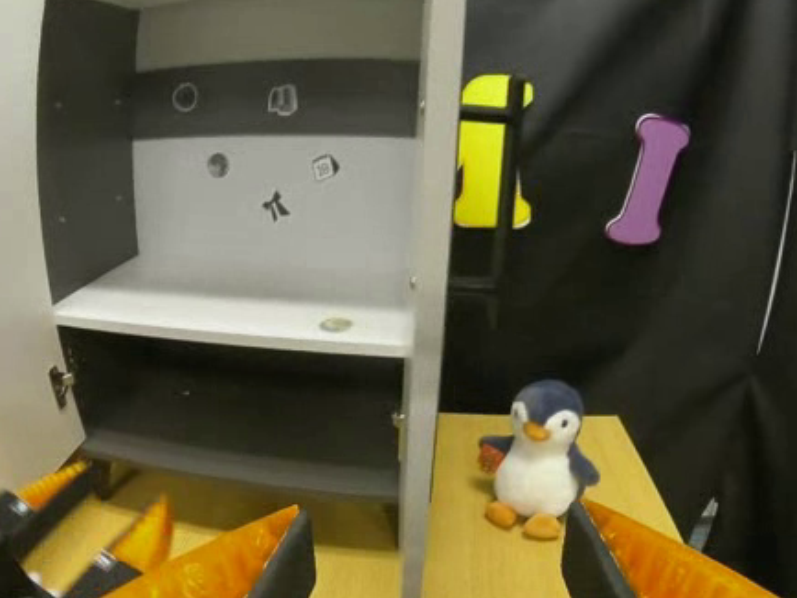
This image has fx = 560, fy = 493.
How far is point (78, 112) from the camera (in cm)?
58.6
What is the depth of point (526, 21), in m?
0.946
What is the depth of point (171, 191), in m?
0.801
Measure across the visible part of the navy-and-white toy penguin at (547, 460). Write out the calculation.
Actual size ≈ 14.0 cm
Edges: (484, 466), (585, 457)
Size in the image = sqrt((585 - 484)^2 + (466 - 457)^2) = 101 px
